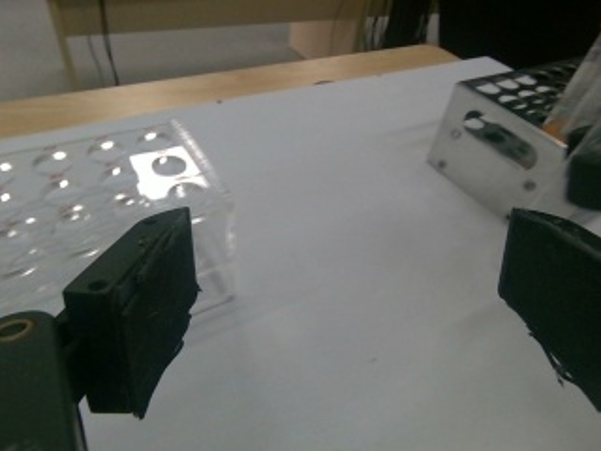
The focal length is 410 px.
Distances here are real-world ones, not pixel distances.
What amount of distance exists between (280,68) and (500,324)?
1.309 ft

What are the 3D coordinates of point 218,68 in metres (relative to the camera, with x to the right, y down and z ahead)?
(-0.402, -0.773, 2.012)

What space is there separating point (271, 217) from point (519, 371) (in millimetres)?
176

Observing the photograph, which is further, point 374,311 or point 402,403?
point 374,311

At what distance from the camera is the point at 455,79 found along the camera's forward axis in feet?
1.617

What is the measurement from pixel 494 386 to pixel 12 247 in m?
0.230

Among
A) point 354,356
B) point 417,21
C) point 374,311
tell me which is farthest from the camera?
point 417,21

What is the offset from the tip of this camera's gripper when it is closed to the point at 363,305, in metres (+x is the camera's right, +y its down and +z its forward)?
(0.026, 0.045, 0.128)

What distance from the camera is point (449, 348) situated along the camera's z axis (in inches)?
8.82

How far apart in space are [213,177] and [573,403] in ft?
0.711

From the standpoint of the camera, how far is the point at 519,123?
0.275m

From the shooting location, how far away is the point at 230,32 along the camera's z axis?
2361mm

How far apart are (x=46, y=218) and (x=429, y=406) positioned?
0.194m

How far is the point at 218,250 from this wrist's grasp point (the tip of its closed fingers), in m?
0.108

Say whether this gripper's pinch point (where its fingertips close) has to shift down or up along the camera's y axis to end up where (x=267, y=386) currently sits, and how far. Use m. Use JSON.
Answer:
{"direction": "down", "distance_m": 0.076}

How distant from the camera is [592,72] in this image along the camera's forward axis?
1.031ft

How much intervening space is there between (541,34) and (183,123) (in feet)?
3.621

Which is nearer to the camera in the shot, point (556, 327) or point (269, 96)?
point (556, 327)

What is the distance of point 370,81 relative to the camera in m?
0.461

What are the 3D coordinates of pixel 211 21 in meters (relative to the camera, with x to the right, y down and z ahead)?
(-0.319, -0.729, 1.457)

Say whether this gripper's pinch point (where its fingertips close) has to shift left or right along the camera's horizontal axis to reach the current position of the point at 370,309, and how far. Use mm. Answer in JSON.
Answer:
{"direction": "right", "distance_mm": 30}

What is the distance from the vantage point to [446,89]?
469mm

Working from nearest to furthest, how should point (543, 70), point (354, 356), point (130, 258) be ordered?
point (130, 258), point (354, 356), point (543, 70)

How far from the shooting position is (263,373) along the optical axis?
20.3 cm

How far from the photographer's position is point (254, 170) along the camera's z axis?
1.055 feet

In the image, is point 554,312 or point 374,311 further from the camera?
point 374,311

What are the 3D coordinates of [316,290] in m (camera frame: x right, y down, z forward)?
(0.010, 0.039, 0.244)
